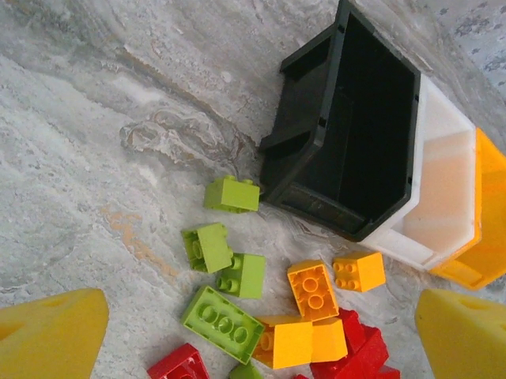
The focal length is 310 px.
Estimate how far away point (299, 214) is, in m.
0.264
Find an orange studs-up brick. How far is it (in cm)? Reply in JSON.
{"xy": [359, 270], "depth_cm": 29.4}
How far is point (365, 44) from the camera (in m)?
0.286
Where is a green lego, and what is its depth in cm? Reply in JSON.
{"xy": [211, 316], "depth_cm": 23.2}
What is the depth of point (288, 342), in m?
0.239
